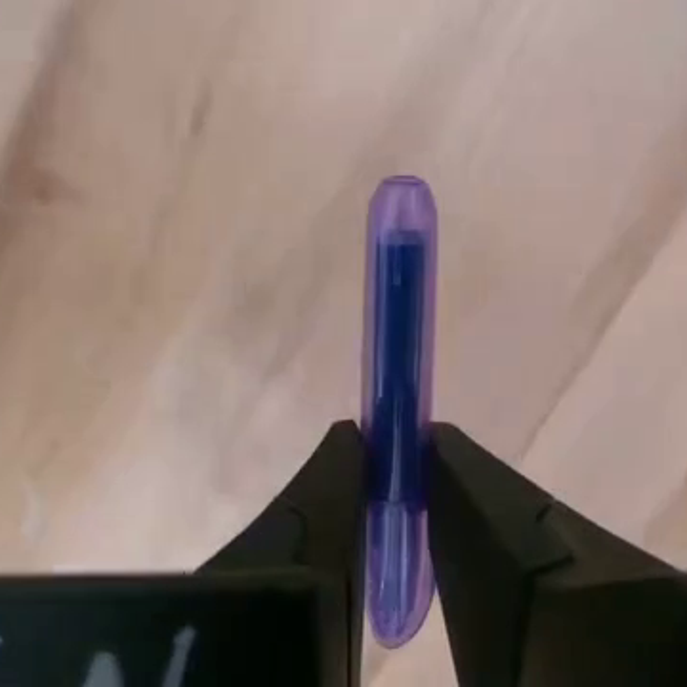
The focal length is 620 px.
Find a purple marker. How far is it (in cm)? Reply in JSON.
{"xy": [399, 292], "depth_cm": 9.1}
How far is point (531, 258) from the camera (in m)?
0.150
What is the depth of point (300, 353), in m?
0.149
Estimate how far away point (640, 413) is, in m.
0.165
